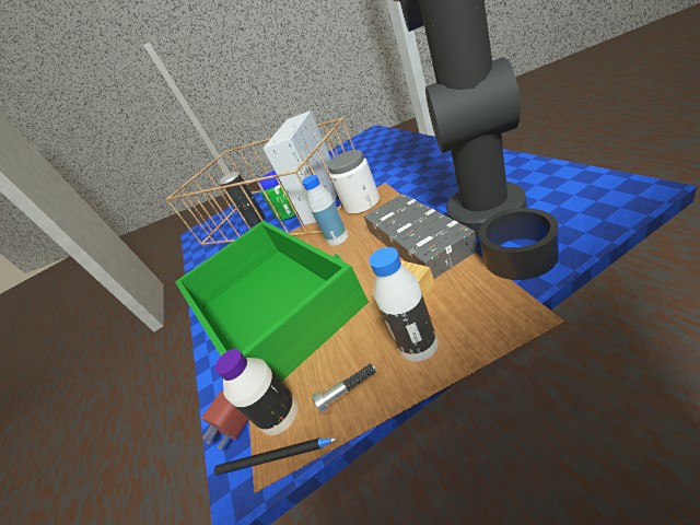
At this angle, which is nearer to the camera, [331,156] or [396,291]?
[396,291]

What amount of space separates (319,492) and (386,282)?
1063 millimetres

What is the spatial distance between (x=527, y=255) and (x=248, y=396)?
0.358 meters

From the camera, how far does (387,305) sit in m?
0.353

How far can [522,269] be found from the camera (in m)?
0.431

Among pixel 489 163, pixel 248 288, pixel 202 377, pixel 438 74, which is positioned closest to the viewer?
pixel 438 74

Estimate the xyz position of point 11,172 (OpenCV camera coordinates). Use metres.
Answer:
(-1.627, -0.434, 1.649)

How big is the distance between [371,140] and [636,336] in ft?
3.504

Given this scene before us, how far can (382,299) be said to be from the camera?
0.354m

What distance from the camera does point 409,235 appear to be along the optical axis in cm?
53.6

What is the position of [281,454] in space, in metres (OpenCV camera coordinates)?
(-0.074, 0.207, 0.370)

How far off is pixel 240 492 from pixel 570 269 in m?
0.463

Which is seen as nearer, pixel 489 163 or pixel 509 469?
pixel 489 163

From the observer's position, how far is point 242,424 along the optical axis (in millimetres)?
416

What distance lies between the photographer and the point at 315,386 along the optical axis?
43.3 centimetres

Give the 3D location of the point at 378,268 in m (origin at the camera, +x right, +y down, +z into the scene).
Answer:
(0.028, 0.006, 0.334)

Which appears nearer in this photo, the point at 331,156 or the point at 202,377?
the point at 202,377

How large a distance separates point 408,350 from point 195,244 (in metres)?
0.740

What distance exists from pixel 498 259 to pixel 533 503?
32.93 inches

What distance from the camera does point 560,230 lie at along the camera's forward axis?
485 mm

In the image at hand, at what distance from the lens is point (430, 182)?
28.51 inches

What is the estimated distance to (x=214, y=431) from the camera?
0.403 meters

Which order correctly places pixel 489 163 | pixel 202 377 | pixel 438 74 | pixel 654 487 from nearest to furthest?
pixel 438 74 < pixel 489 163 < pixel 202 377 < pixel 654 487
